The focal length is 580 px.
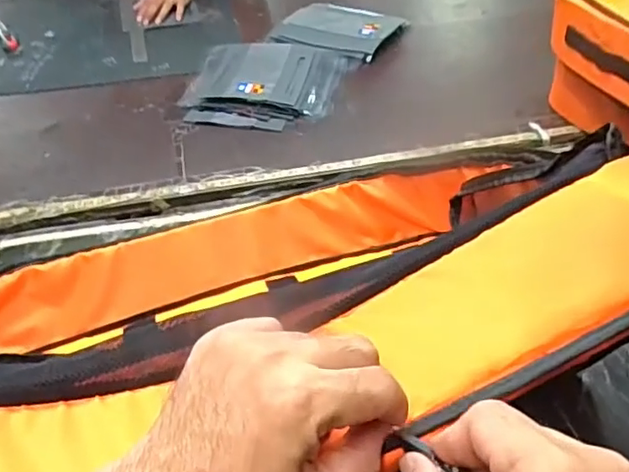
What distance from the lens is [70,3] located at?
53.50 inches

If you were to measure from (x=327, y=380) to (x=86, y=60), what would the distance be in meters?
1.082

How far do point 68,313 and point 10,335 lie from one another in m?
0.065

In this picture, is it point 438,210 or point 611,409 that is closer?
point 611,409

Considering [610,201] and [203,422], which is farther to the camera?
[610,201]

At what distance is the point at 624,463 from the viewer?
0.734 ft

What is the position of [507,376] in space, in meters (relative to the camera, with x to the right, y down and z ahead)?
(0.109, 0.080, 0.333)

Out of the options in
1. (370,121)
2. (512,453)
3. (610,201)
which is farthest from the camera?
(370,121)

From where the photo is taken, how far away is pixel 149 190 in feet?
2.780

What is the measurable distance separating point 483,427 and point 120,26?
1.255m

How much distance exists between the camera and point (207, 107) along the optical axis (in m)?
1.008

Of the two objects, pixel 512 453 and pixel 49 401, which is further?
pixel 49 401

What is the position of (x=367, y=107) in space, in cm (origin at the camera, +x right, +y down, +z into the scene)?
(9.3, -22.7, 103.1)

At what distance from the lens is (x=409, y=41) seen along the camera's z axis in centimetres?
121.4

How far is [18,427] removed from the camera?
326mm

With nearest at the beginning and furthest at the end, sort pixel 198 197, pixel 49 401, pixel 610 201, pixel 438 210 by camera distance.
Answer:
pixel 49 401 → pixel 610 201 → pixel 438 210 → pixel 198 197

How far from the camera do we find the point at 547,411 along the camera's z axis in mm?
586

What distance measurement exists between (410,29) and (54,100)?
751mm

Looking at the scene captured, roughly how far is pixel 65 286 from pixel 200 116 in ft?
1.430

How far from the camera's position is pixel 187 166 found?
2.913 ft

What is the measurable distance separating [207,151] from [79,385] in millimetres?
607

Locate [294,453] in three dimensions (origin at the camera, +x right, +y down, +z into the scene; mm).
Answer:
(-9, 93, 248)

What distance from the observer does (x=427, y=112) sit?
40.60 inches
